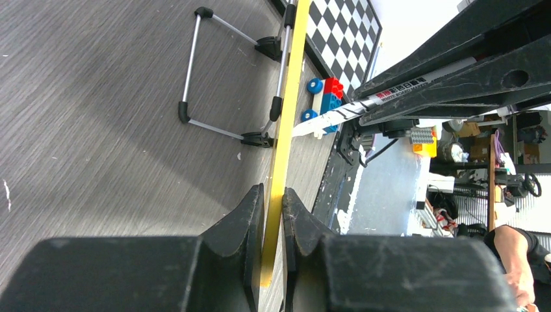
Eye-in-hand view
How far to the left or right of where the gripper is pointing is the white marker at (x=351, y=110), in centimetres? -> 5.1 cm to the right
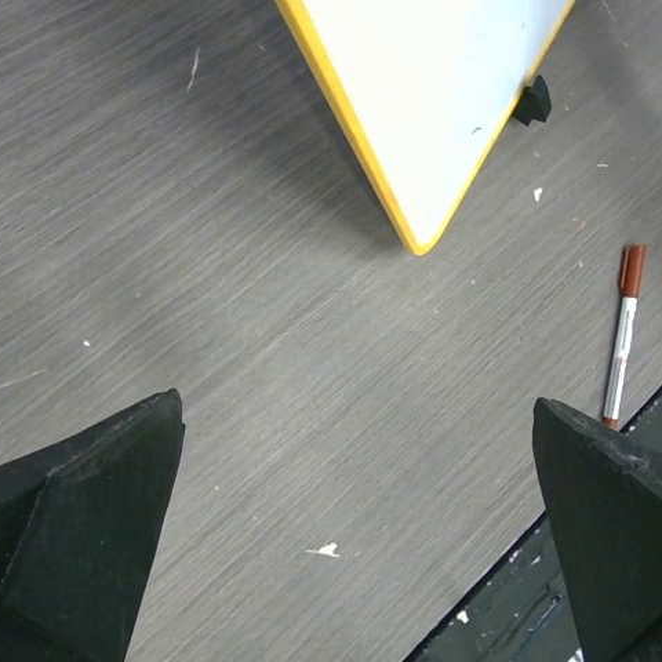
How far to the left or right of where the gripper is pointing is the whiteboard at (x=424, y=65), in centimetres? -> 2.8 cm to the right
